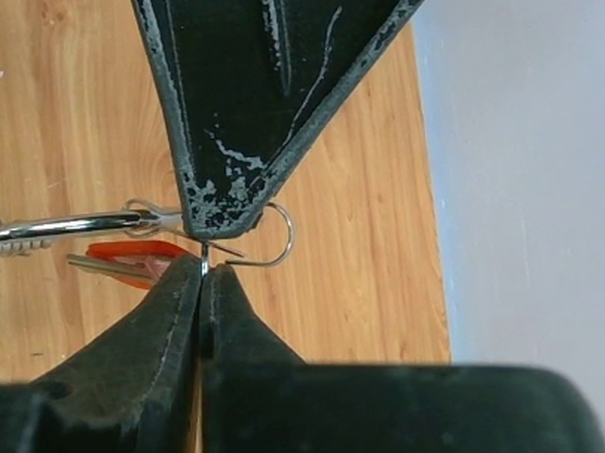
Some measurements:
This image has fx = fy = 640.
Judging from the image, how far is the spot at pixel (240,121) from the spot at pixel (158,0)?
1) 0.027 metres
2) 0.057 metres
1
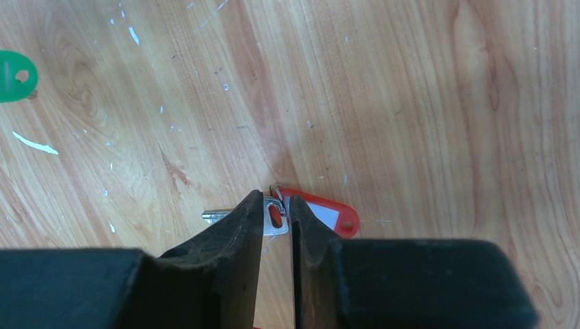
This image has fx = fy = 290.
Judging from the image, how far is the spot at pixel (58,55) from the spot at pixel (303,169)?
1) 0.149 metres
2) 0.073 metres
1
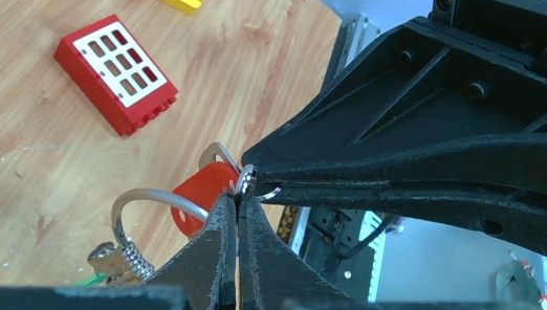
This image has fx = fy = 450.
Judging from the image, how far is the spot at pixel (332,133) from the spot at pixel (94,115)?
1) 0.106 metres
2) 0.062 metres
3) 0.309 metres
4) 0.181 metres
3
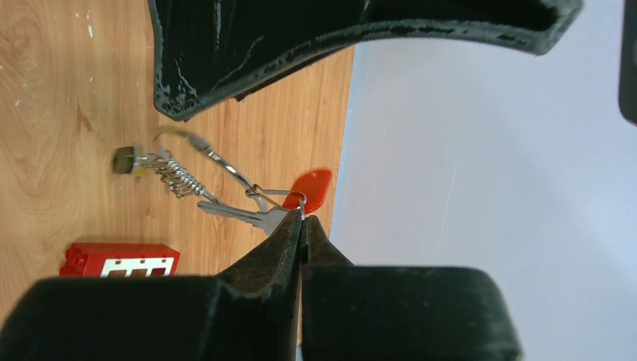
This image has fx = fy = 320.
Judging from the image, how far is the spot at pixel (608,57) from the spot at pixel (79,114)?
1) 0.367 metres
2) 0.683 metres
2
